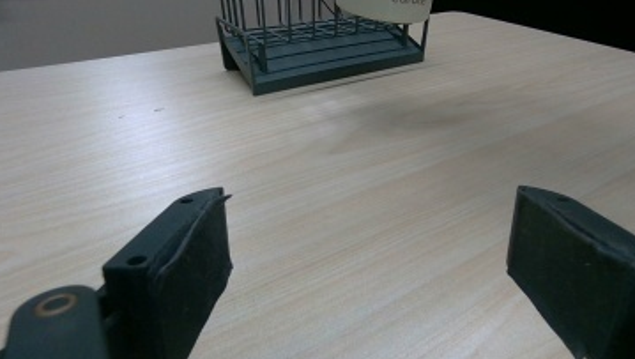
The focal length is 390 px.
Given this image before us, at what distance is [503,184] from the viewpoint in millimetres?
263

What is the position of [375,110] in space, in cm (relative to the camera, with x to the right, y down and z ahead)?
(5.7, -6.7, 37.0)

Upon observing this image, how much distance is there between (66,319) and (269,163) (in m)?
0.23

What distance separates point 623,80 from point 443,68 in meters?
0.22

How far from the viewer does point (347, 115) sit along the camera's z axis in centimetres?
36.0

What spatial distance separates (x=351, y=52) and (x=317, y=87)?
0.08 metres

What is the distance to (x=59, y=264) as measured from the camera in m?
0.21

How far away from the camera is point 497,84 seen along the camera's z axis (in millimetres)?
431

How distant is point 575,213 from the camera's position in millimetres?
76

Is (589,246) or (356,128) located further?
(356,128)

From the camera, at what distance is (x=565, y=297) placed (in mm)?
74

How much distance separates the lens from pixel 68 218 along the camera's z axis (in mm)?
240

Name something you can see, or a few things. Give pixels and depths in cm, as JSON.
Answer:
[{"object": "rack", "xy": [319, 43], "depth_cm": 46.6}]

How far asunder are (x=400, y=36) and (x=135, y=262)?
0.49 meters

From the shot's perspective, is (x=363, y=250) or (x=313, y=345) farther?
(x=363, y=250)

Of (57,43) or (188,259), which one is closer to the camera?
(188,259)

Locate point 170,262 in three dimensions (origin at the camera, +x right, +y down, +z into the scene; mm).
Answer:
(-27, 15, 72)

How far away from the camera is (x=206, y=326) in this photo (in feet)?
0.58
